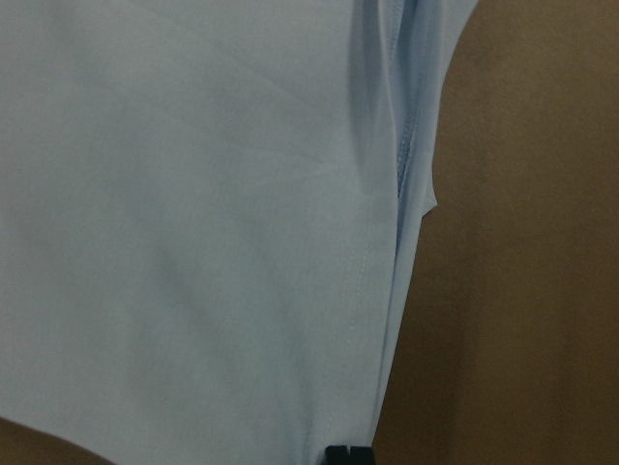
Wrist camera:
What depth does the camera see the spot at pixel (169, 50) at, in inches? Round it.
9
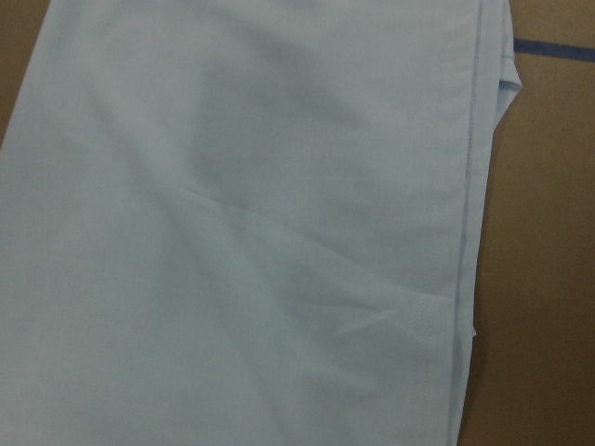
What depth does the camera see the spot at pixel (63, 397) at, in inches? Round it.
11
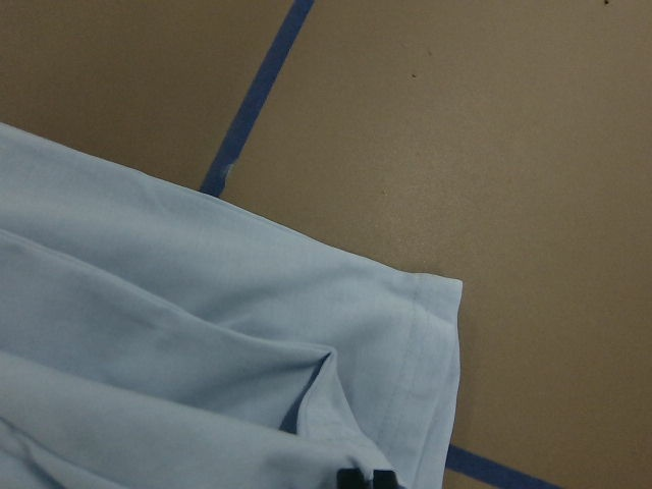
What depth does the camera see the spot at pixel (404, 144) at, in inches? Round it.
10
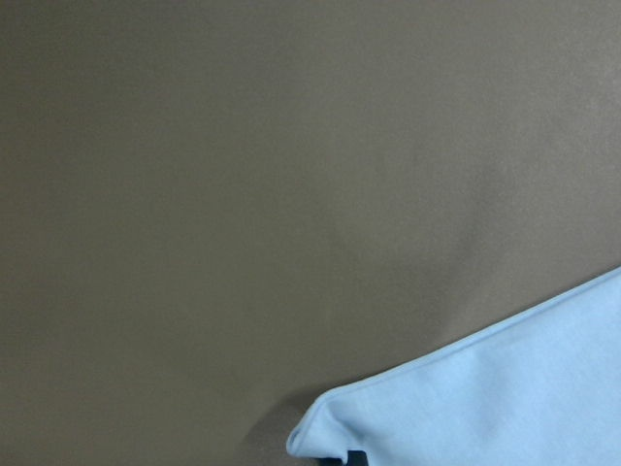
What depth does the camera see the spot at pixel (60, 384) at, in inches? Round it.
6
